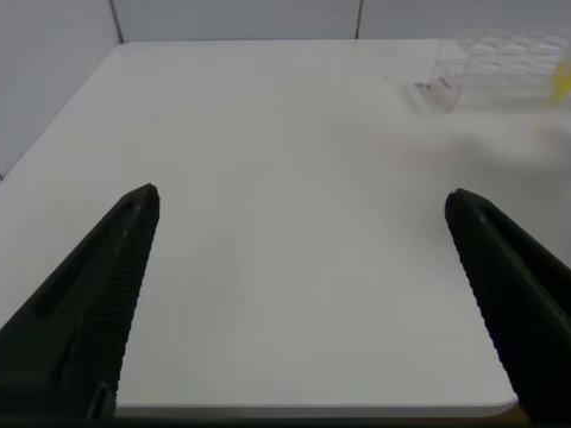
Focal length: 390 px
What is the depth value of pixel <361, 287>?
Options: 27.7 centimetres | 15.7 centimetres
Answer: 27.7 centimetres
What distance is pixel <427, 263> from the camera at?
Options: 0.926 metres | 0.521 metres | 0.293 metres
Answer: 0.293 metres
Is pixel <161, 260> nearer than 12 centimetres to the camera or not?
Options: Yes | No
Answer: No
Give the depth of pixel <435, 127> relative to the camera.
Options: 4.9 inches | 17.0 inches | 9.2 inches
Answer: 17.0 inches
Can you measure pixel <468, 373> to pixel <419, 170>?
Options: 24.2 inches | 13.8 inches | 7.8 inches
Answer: 7.8 inches
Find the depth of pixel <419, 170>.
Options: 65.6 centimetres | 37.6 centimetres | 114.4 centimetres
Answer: 37.6 centimetres
